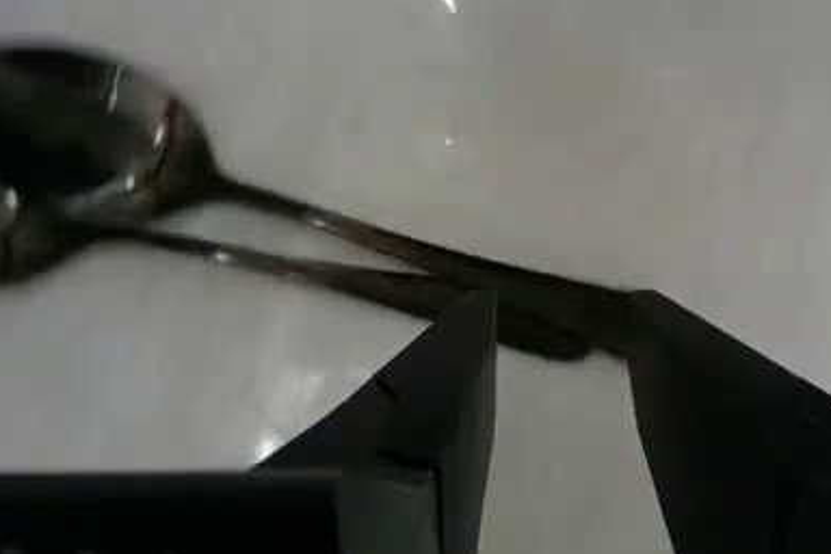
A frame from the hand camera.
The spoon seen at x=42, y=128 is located 0.125 m from the end effector's fingertips.
